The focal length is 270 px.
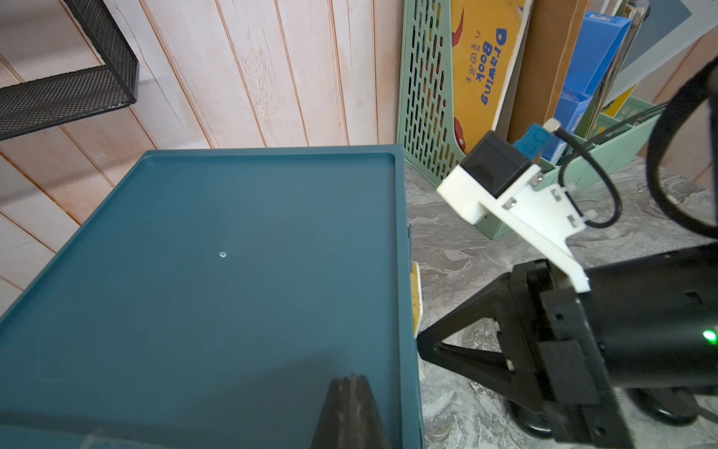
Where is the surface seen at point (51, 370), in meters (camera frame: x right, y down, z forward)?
(-0.135, 0.060, 0.111)

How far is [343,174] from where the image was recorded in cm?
17.8

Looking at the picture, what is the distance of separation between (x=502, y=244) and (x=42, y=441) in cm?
45.0

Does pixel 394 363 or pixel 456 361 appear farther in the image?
pixel 456 361

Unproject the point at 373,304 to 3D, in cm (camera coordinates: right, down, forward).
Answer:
(0.6, 3.3, 12.0)

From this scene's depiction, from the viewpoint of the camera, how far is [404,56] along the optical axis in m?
0.433

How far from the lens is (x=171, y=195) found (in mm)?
178

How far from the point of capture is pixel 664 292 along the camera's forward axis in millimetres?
121

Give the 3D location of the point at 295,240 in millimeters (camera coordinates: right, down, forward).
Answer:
(-35, 9, 148)

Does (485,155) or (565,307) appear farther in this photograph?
(485,155)

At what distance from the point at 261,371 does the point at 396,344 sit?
0.180 feet

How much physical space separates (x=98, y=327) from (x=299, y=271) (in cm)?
9.8

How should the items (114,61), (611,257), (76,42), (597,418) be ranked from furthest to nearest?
(611,257) → (76,42) → (114,61) → (597,418)

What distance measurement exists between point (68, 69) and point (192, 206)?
268 mm

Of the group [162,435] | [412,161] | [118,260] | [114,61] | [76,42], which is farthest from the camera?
[412,161]

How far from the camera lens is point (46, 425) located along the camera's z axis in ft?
0.320

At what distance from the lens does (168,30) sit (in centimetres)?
30.3

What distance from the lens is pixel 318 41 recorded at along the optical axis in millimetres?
387

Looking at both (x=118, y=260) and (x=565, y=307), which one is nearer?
(x=565, y=307)

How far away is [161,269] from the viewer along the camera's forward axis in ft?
0.465

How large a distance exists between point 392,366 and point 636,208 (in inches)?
20.95

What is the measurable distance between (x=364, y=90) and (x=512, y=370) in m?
0.432

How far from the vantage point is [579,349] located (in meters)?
0.115
